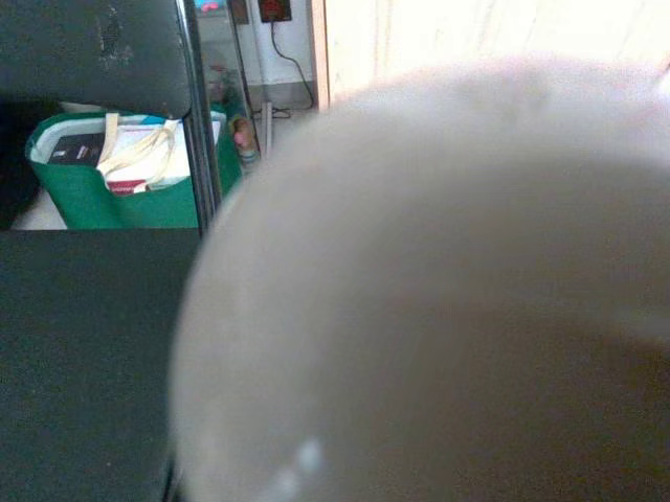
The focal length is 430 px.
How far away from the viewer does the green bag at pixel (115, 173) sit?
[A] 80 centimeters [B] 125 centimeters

A

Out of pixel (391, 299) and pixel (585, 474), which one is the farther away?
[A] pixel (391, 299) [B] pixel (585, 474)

A

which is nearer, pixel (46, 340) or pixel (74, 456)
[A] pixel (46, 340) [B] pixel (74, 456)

B

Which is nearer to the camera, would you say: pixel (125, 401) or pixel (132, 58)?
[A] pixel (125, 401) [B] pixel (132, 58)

B

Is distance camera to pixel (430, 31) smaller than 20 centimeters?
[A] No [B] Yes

A

